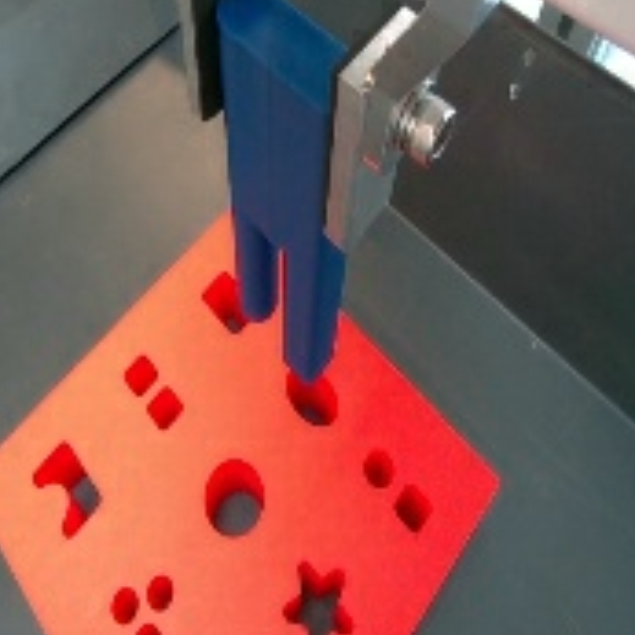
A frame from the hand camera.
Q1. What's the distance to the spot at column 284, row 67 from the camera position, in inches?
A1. 4.9 inches

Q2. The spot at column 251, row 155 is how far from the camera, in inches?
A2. 5.8 inches

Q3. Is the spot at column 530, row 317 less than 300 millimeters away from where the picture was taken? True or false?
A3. false

